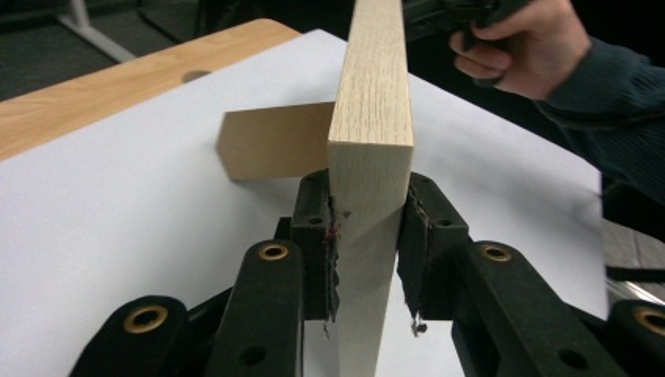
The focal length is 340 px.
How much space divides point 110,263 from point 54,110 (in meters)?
0.214

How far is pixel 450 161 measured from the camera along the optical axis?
424mm

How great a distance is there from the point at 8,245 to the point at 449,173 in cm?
40.1

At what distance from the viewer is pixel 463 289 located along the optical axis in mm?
73

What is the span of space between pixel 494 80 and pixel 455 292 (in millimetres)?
285

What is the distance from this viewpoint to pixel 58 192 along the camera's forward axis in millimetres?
263

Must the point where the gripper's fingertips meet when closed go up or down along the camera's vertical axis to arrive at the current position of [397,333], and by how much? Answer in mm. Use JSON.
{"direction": "down", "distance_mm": 100}

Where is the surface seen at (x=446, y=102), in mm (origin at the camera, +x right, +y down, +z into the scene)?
(178, -134, 532)

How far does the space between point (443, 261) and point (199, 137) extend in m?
0.317

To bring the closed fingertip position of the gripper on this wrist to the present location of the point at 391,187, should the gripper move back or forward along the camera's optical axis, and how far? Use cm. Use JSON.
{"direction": "back", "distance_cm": 2.7}

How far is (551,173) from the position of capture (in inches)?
18.23

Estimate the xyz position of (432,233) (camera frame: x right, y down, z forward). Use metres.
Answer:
(0.022, 0.010, 0.076)

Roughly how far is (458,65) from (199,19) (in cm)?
151.8

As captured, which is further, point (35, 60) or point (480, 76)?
point (35, 60)

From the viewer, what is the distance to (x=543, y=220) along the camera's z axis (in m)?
0.388

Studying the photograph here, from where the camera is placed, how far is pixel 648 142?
27.2 cm

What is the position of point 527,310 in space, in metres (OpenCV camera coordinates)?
(0.032, 0.020, 0.055)

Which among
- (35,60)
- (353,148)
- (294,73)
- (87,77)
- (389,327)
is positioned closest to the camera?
(353,148)

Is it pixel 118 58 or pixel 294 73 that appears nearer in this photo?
pixel 294 73

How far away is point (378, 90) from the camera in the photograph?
9.8 centimetres

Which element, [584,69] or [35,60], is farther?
[35,60]

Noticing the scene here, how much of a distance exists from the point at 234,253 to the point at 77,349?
108mm

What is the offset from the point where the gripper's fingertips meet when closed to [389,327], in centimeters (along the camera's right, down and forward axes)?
(3.3, 9.6, 14.0)

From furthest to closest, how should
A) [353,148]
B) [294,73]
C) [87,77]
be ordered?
[294,73], [87,77], [353,148]

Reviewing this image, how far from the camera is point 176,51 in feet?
1.567

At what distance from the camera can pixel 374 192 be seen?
88mm

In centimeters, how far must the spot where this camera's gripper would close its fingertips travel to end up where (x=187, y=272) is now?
18.2
